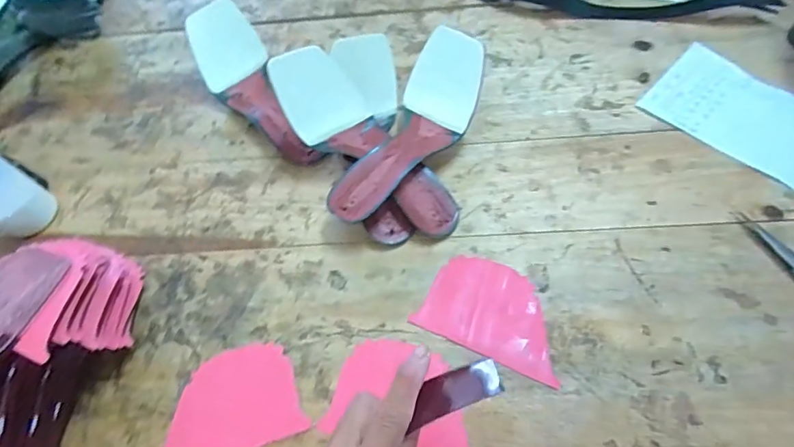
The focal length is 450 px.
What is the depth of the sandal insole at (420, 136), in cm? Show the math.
Opposite edges: (471, 36), (353, 222)
Physical span ≈ 23.4 cm
Span in pixels = sqrt((471 - 353)^2 + (222 - 36)^2) = 220 px
Depth = focal length * physical span / span in pixels = 450 * 23.4 / 220 = 47.9 cm
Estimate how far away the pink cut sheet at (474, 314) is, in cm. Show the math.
Opposite edges: (408, 317), (559, 386)
Physical span ≈ 15.3 cm
Span in pixels = sqrt((559 - 408)^2 + (386 - 317)^2) = 166 px
Depth = focal length * physical span / span in pixels = 450 * 15.3 / 166 = 41.5 cm
